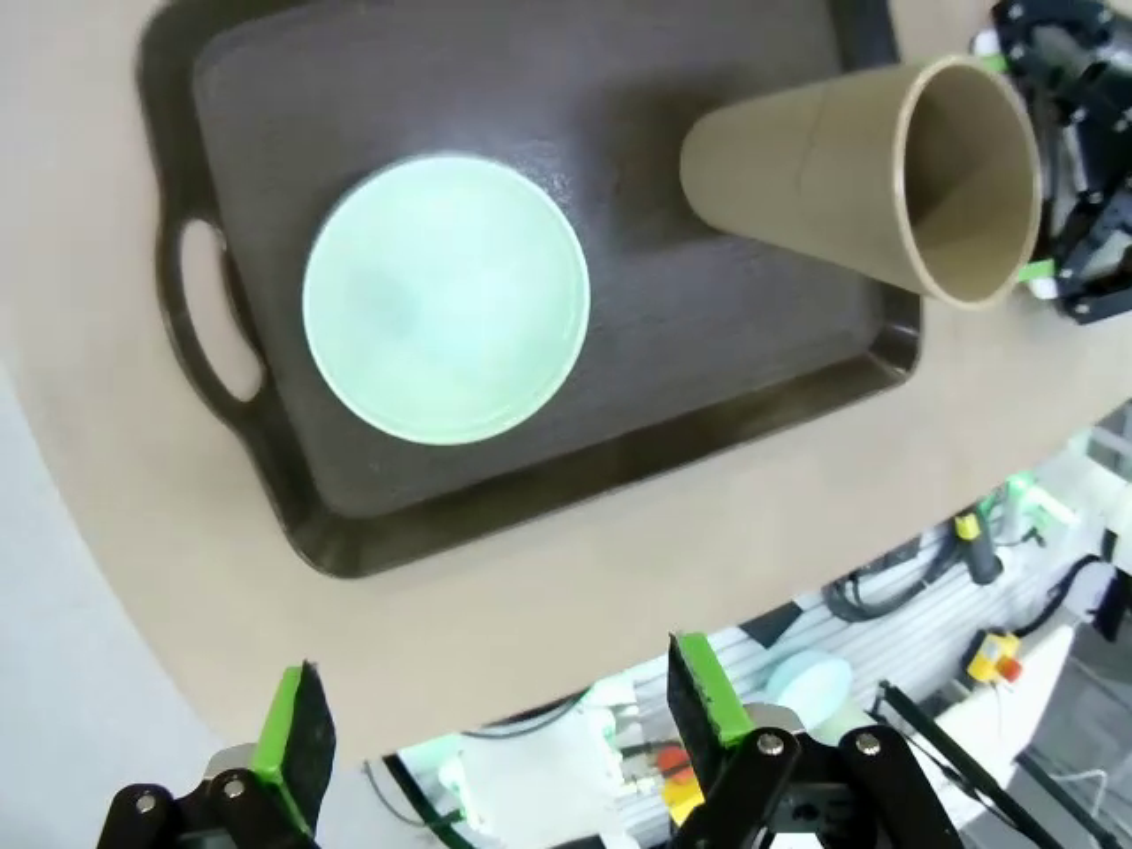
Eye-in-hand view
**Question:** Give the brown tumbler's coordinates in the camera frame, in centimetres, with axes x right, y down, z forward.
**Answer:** [9.5, -8.4, 17.6]

